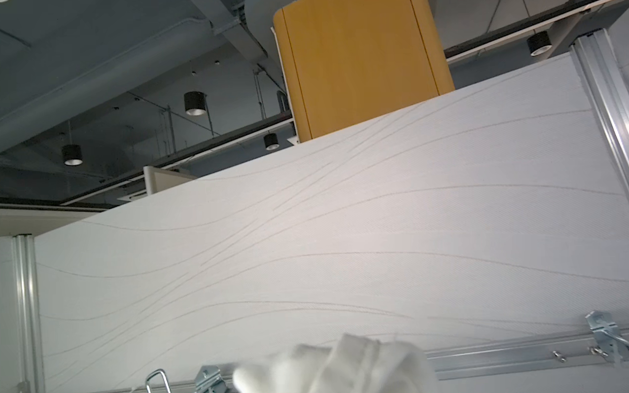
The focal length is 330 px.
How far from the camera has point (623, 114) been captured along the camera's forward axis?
0.531m

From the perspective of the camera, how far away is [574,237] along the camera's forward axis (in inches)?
21.41

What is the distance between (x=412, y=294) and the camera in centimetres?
57.7

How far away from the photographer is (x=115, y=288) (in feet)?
2.284

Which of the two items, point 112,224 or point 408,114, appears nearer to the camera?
point 408,114

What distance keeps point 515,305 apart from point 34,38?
279.4 cm

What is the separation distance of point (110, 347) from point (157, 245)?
242 millimetres

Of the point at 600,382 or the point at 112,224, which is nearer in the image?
the point at 600,382

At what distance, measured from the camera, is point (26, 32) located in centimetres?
189.1

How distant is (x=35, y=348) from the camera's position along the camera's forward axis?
731mm

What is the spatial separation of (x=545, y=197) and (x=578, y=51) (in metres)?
0.214

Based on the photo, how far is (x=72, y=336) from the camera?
0.712 meters

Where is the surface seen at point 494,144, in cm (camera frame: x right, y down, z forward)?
(28.5, -7.9, 57.1)

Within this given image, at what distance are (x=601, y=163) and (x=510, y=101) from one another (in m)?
0.149

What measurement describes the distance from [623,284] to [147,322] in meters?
0.816

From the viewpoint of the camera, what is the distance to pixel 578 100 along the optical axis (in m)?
0.554

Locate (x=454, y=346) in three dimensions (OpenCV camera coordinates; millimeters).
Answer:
(217, 223, 561)

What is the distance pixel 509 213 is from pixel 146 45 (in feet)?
6.645

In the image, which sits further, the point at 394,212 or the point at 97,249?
the point at 97,249

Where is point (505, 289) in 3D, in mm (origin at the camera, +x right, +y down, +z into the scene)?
(290, 134, 554)

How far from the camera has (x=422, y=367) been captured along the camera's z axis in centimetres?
9.9
